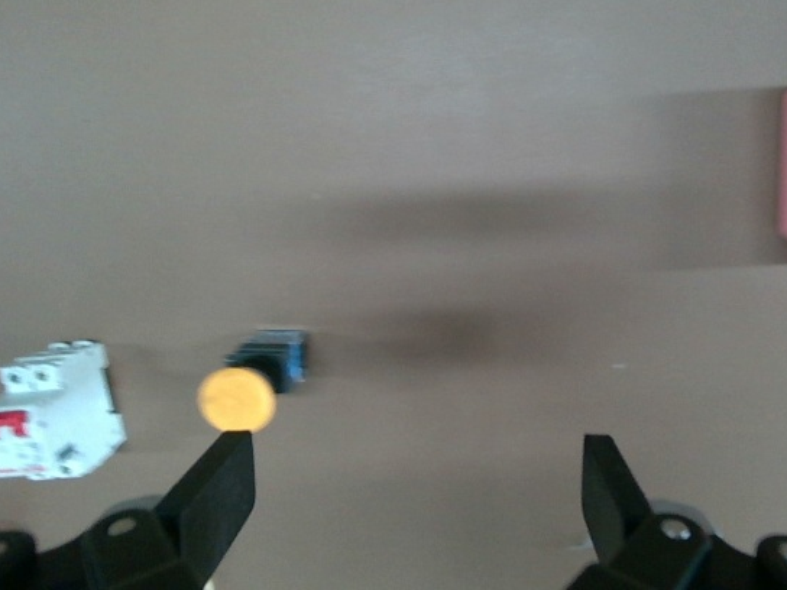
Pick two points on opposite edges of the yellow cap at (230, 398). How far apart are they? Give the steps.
Real span: about 4.3 cm
Endpoints: (197, 397), (275, 401)
Span in pixels = sqrt((275 - 197)^2 + (401 - 397)^2) = 78 px
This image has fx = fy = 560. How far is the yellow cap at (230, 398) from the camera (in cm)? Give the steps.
Distance = focal length * real span / span in pixels = 560 * 4.3 / 78 = 30.9 cm
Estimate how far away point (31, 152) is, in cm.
35.8
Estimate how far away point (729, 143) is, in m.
0.350
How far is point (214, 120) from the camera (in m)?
0.352
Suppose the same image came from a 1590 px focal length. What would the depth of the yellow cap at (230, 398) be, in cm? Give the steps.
Distance = focal length * real span / span in pixels = 1590 * 4.3 / 78 = 87.7 cm
